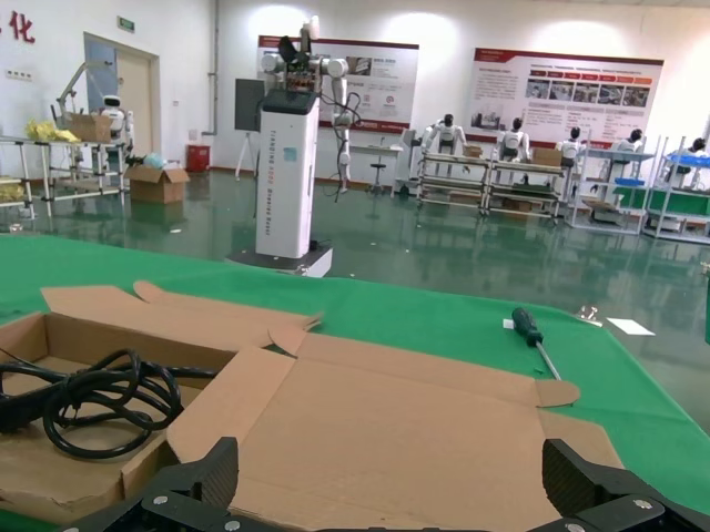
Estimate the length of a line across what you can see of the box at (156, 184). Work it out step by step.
Real span: about 60.3 cm
Edge pixels: (131, 182), (184, 187)
Span in pixels = sqrt((184 - 131)^2 + (187 - 182)^2) = 53 px
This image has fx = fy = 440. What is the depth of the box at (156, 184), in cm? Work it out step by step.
Depth = focal length * real span / span in pixels = 440 * 60.3 / 53 = 500.6 cm
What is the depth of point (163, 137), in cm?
619.8
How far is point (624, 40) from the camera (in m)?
5.642
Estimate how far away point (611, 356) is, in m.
0.626
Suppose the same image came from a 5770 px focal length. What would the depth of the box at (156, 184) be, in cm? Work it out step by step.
Depth = focal length * real span / span in pixels = 5770 * 60.3 / 53 = 6564.7 cm
